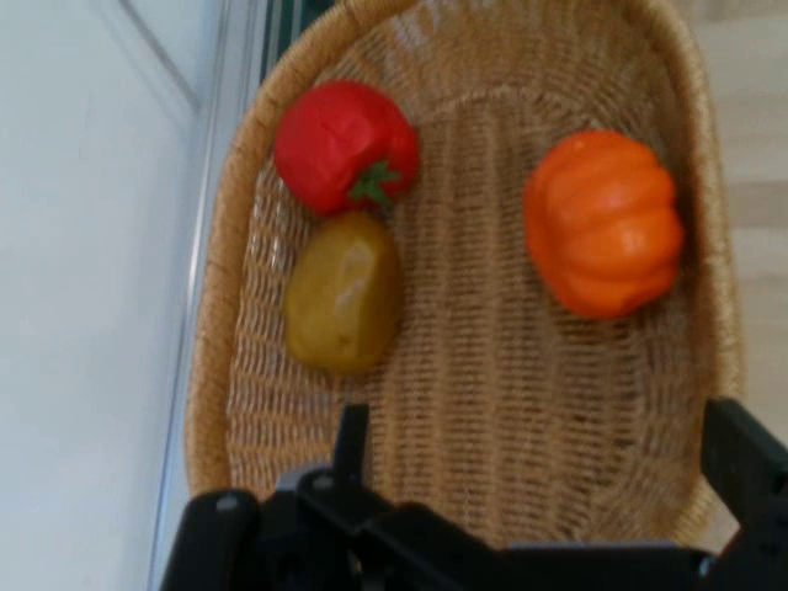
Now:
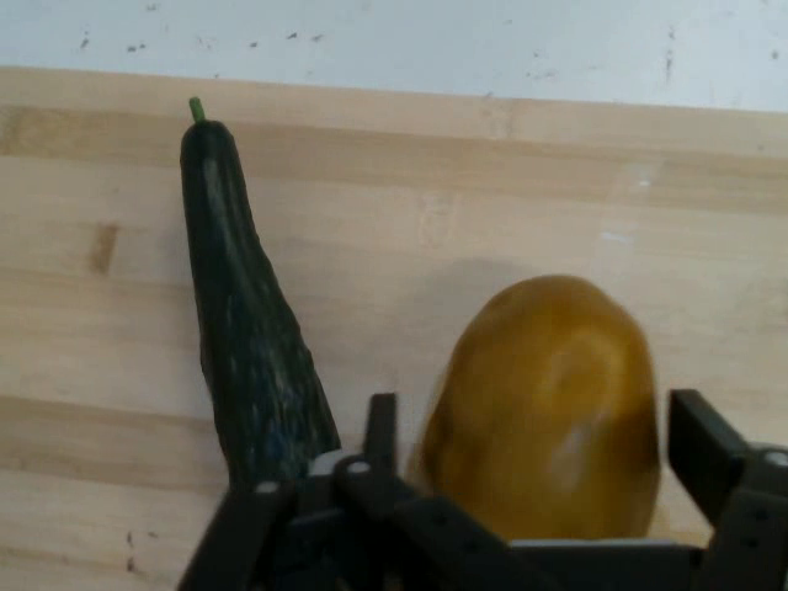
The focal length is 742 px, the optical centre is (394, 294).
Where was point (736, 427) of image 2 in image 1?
out of view
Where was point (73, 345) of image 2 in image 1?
out of view
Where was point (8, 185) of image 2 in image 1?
[728, 41]
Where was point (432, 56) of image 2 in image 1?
out of view
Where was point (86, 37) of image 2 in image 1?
out of view
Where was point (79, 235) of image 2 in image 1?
out of view
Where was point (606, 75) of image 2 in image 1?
out of view
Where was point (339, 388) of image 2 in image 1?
out of view
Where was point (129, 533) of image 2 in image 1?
out of view
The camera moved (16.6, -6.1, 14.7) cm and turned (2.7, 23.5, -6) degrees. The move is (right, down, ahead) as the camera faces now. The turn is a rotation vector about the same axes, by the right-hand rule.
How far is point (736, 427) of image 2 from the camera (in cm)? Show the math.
In image 1: out of view, so can't triangulate
Depth ≈ 23.8 cm
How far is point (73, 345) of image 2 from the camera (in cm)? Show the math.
In image 1: out of view, so can't triangulate
Depth ≈ 26.6 cm
